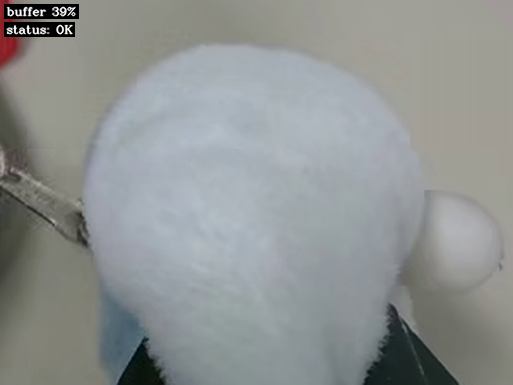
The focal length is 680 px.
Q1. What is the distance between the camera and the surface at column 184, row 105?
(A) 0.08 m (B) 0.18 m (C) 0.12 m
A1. A

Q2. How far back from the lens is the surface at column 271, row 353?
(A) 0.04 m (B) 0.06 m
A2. B

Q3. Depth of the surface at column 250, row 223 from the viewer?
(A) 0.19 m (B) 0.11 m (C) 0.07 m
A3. C

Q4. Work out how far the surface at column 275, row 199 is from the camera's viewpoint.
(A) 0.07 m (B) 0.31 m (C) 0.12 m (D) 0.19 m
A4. A

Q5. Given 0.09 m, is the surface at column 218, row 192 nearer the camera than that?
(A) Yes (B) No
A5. A

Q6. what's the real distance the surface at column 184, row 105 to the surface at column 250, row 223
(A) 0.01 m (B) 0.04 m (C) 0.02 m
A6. C

